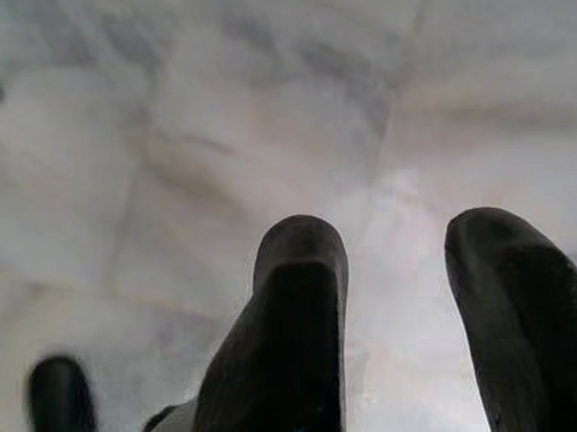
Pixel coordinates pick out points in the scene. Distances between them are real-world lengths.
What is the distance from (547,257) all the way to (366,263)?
0.56m

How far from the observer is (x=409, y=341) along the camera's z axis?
61.8 cm

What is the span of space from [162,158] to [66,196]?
0.12 m

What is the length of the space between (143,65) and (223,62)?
0.09 metres

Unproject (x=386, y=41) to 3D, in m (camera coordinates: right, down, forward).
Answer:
(0.116, -0.205, 0.628)

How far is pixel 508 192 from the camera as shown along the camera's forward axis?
62.3 centimetres

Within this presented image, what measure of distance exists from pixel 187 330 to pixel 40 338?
164 millimetres

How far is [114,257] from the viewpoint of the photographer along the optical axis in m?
0.63

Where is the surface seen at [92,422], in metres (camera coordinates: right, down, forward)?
(-0.219, 0.232, 0.617)

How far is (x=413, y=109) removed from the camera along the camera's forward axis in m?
0.63

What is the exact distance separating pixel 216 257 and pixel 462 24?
39.8 cm

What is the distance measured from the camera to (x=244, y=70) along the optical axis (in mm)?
633

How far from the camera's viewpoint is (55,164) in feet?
2.08

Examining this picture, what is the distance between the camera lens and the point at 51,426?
1.999ft

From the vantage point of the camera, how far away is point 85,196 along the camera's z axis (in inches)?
24.77

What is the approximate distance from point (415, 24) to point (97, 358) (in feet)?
1.75

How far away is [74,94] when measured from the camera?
2.096 ft

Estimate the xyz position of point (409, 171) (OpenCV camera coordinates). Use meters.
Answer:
(0.144, -0.053, 0.632)
